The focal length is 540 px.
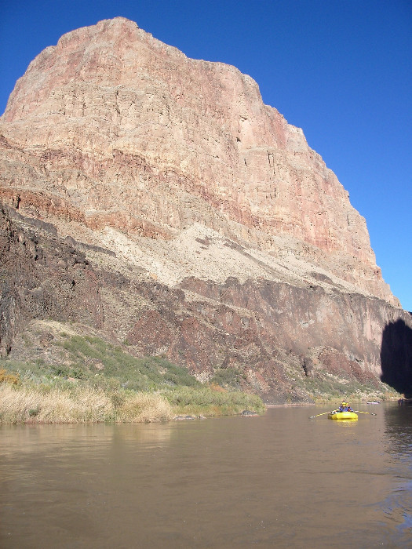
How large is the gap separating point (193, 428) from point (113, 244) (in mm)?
47017

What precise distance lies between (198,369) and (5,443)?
32.0 m

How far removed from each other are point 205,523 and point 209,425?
19.2 m

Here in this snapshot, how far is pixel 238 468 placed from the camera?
1423 cm

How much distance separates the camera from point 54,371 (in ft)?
100

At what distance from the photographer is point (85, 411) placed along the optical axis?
2436 cm

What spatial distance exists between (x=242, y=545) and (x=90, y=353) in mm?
29535

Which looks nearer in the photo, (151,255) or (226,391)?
(226,391)

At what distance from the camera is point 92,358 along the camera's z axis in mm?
35719

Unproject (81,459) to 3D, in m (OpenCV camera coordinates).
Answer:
(-3.34, 4.94, 14.38)

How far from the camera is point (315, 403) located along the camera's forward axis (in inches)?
2253

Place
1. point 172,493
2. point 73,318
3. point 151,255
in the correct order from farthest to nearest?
point 151,255 → point 73,318 → point 172,493

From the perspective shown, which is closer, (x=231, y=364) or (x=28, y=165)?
(x=231, y=364)

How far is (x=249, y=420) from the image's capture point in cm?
3272

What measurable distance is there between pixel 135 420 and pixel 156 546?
19445mm

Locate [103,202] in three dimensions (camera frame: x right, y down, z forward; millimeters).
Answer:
(-15038, -10585, 79250)

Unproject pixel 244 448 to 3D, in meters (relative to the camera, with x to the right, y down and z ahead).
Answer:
(1.34, 6.05, 18.70)

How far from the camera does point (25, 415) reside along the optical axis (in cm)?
2209

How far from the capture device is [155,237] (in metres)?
79.1

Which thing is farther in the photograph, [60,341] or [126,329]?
[126,329]

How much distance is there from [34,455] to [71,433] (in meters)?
5.84

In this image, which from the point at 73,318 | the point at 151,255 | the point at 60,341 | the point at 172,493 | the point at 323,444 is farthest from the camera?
the point at 151,255

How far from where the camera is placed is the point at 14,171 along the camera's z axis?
69.4 meters
